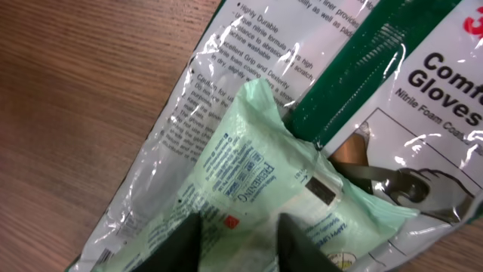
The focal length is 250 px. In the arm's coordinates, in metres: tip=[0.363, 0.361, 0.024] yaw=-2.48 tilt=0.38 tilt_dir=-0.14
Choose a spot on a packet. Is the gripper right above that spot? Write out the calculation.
Packet: at (259, 170)
Spot straight below the gripper: (238, 225)
Gap right in the image: about 0.009 m
Gap up in the image: about 0.025 m
Image right, in the arm's axes = (cos(yaw), sin(yaw)) = (cos(-2.48), sin(-2.48)) = (-0.789, -0.614)
Image up, in the arm's axes = (-sin(yaw), cos(yaw)) = (0.614, -0.789)
Move = gap right * image right + gap up * image up = 0.009 * (-0.789, -0.614) + 0.025 * (0.614, -0.789) = (0.008, -0.025) m
Target = tip + move = (0.363, 0.361) + (0.008, -0.025) = (0.371, 0.336) m
Length of the move = sqrt(0.008^2 + (-0.025)^2) = 0.026 m
Lined up (within 0.02 m)? 0.026 >= 0.02, so no
